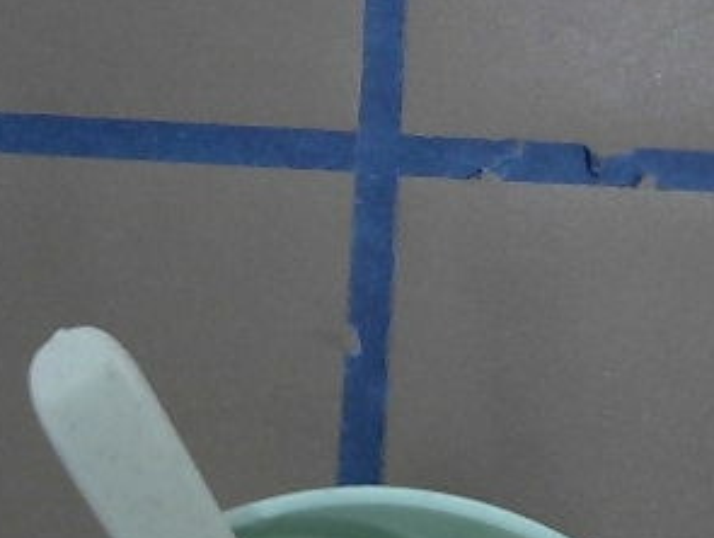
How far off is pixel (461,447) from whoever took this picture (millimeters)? 239 millimetres.
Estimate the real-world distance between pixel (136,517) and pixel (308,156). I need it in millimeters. 106 millimetres.
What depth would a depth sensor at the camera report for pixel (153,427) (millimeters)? 196 millimetres.
